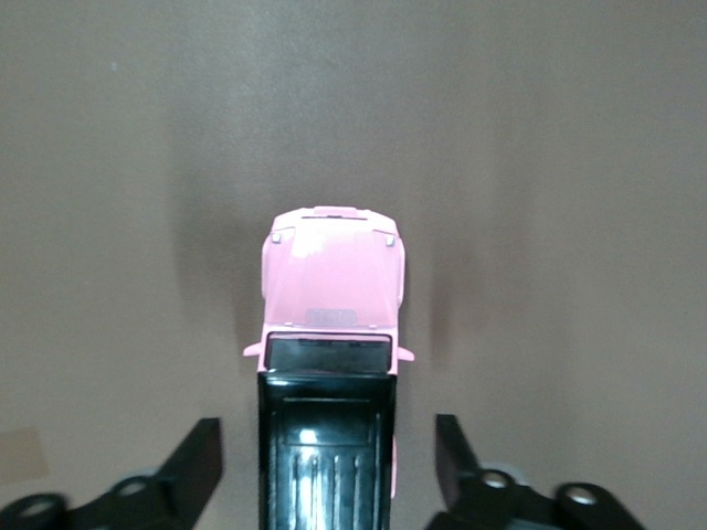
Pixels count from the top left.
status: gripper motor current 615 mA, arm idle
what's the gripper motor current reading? The gripper motor current is 615 mA.
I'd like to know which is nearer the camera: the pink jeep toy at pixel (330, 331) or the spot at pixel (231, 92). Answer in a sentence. Between the pink jeep toy at pixel (330, 331) and the spot at pixel (231, 92), the one more in the foreground is the pink jeep toy at pixel (330, 331).
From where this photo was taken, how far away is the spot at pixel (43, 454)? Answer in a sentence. In this image, the depth of the spot at pixel (43, 454) is roughly 0.179 m.
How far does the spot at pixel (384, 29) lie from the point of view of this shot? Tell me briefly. The depth of the spot at pixel (384, 29) is 0.162 m.
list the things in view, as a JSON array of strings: ["toy car", "left gripper finger", "right gripper finger", "grey-brown surface", "tan patch"]
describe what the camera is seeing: A pink toy car with a black roof sits on a plain grey-brown surface, seen from above between two black gripper fingers.
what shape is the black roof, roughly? It's roughly rectangular.
